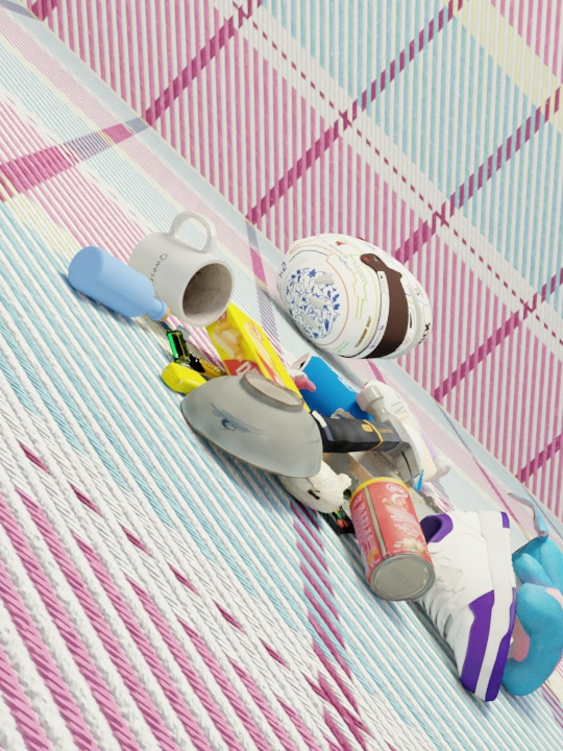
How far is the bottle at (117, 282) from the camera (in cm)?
99.7
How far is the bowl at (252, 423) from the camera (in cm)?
93.2
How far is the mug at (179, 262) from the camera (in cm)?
110.5
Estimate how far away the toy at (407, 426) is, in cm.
164.5
